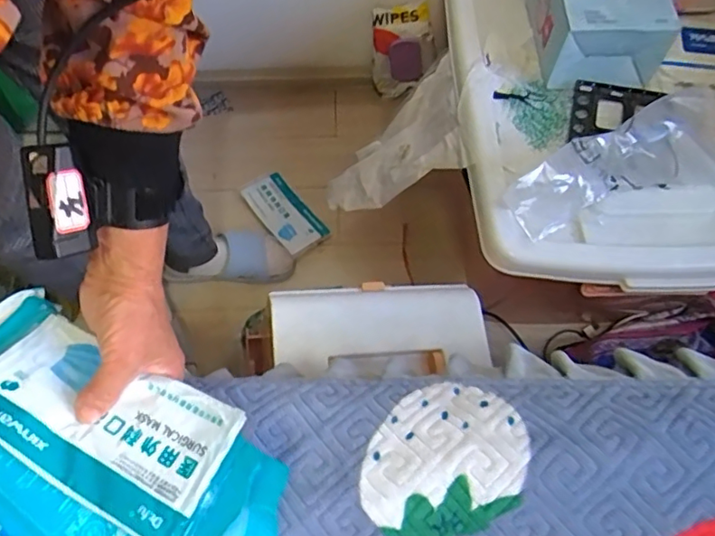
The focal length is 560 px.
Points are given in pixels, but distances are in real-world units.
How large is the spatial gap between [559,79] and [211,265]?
653 mm

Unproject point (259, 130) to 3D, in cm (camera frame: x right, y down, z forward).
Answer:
(-22.5, -31.7, 128.1)

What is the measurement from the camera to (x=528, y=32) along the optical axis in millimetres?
853

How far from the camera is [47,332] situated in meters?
0.427

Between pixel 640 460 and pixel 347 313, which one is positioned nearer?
pixel 640 460

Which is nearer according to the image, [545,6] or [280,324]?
[280,324]

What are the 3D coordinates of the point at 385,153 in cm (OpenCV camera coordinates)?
(4.9, -20.3, 98.6)

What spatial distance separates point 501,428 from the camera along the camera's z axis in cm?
44.6

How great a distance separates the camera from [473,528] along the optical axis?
414mm

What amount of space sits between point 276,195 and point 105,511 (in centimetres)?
84.2

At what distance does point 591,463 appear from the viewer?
42.7cm

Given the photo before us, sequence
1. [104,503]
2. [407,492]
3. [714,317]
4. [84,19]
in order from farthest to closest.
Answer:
[714,317], [407,492], [104,503], [84,19]

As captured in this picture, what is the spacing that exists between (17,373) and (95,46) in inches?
9.25

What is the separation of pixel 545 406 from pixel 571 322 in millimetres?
667

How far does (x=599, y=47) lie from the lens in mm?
791

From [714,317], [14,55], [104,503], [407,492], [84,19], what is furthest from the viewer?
[714,317]

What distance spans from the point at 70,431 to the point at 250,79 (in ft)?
3.429

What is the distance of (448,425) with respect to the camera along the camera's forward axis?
1.490 feet

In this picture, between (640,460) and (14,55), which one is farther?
(14,55)

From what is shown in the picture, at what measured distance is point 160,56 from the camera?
0.339 m

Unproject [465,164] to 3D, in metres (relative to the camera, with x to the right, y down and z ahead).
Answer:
(0.148, -0.143, 0.771)

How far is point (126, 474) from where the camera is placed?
0.372m

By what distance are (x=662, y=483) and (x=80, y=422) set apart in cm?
41.9
